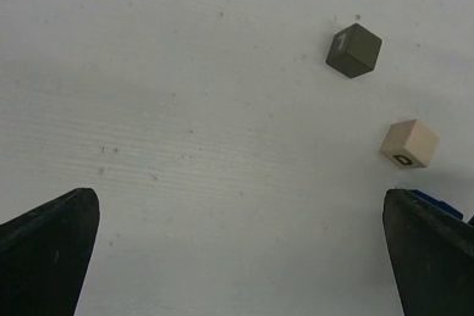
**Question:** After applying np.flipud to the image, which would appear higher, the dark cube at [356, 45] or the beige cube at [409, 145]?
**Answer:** the beige cube

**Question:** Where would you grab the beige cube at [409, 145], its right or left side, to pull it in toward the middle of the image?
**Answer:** left

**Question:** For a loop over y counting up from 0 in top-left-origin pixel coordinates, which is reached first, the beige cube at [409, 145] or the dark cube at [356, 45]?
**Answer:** the dark cube

